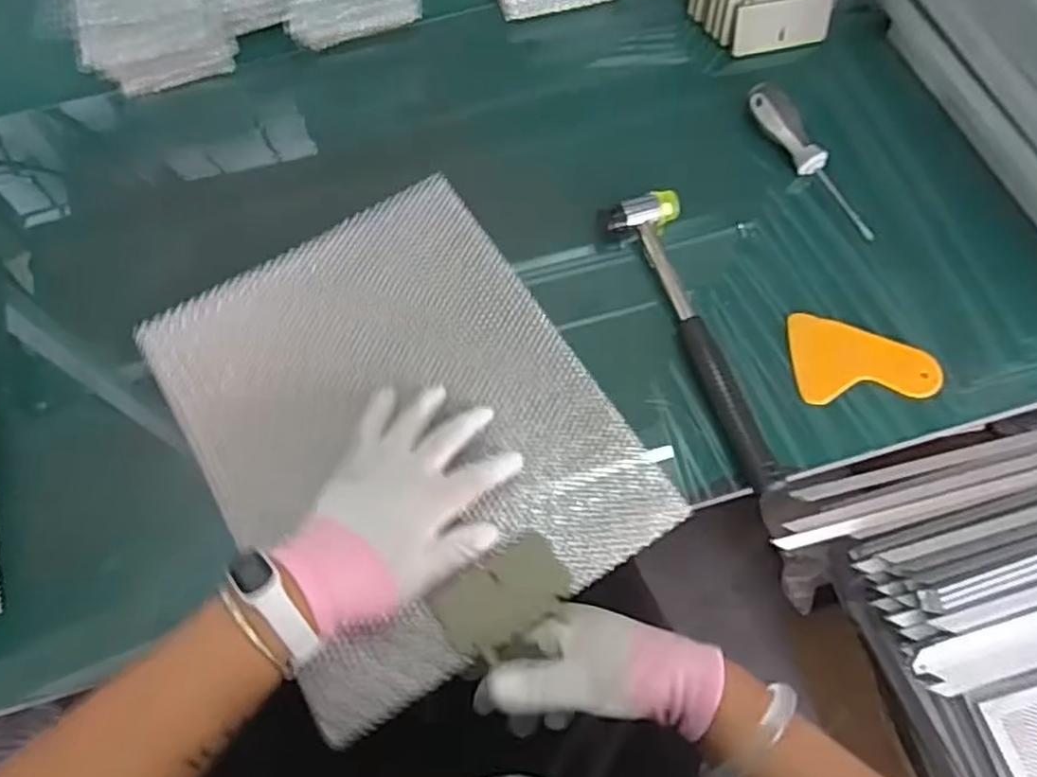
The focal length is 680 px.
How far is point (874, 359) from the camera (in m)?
0.496
